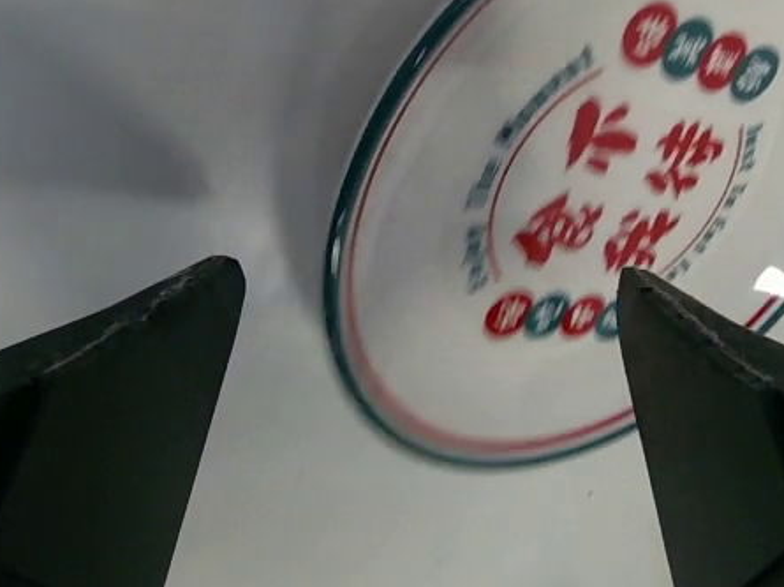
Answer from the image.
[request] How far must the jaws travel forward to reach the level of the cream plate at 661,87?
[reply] Roughly 70 mm.
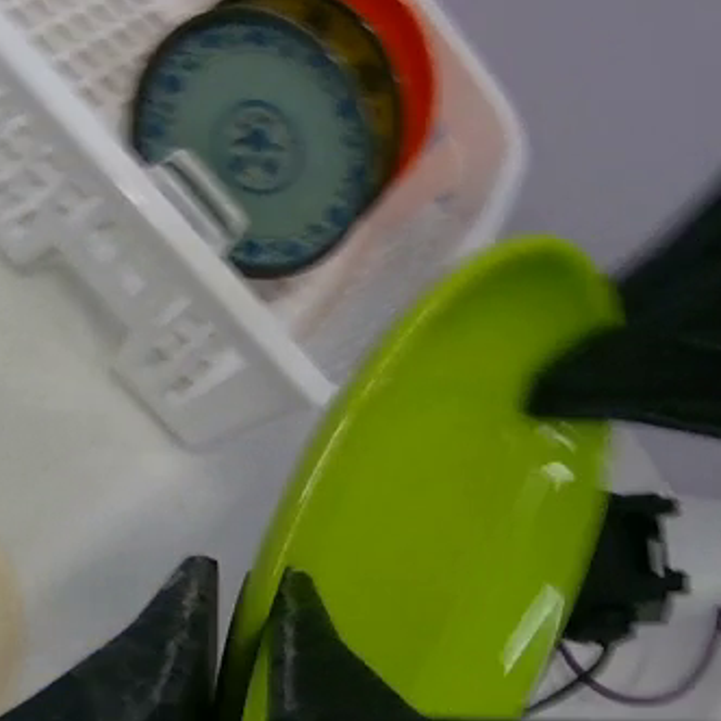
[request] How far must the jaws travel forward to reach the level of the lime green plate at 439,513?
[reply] Roughly 43 mm.
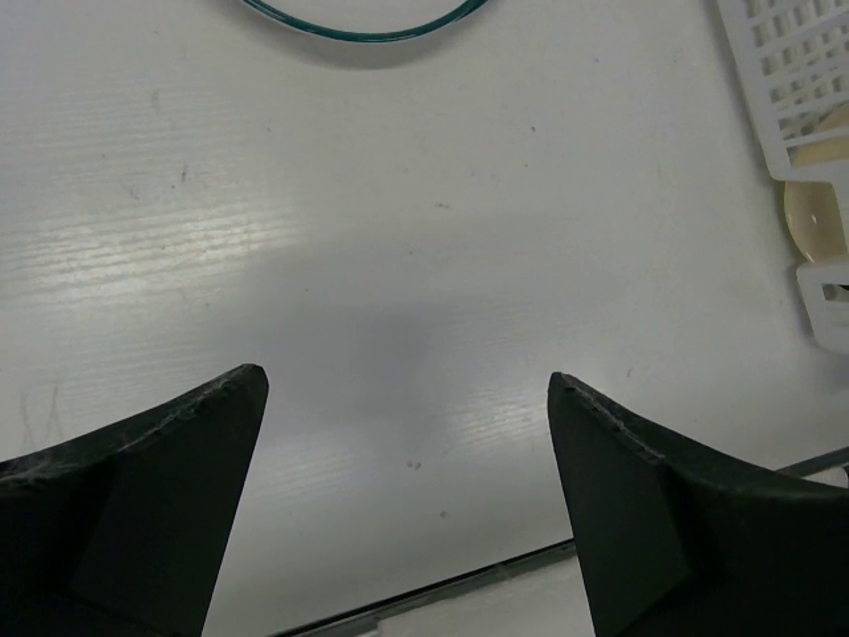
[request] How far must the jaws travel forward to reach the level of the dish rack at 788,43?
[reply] Roughly 262 mm.
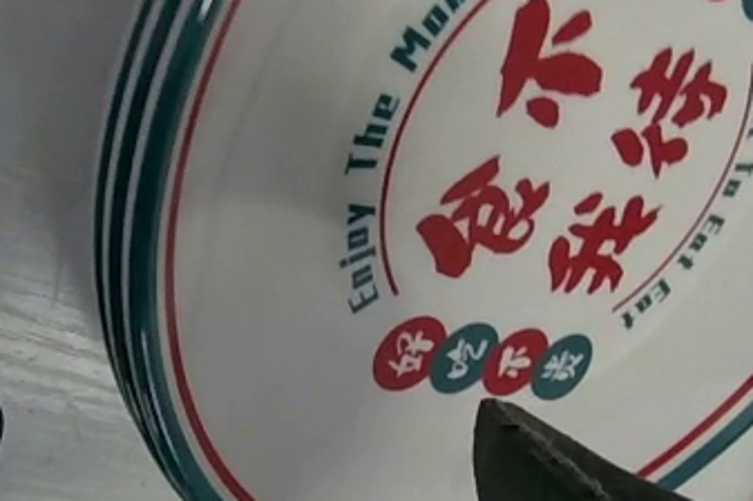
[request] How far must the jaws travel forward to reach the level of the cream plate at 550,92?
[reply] Roughly 56 mm.
